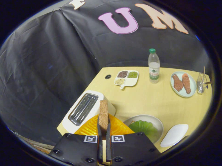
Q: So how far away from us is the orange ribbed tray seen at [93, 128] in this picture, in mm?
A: Depth: 85 mm.
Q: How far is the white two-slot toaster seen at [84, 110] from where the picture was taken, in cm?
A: Around 22.7 cm.
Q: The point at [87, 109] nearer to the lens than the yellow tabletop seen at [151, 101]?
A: Yep
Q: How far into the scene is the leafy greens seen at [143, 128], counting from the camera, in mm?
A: Around 226 mm.
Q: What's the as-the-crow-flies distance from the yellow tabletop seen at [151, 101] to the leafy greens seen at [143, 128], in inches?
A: It's about 6.2 in.
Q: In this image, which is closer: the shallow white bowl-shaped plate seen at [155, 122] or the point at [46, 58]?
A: Pretty sure it's the shallow white bowl-shaped plate seen at [155, 122].
